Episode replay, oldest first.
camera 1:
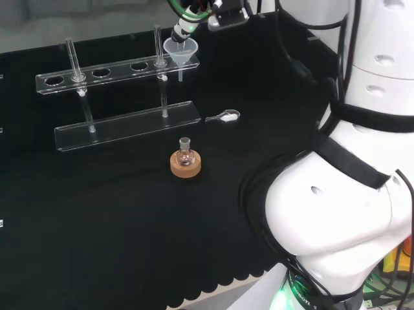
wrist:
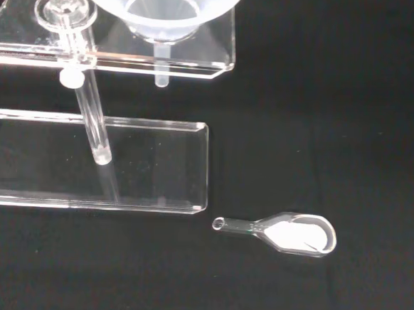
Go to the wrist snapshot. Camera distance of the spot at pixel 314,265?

About 0.382 m

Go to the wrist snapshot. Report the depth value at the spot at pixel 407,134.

About 0.464 m

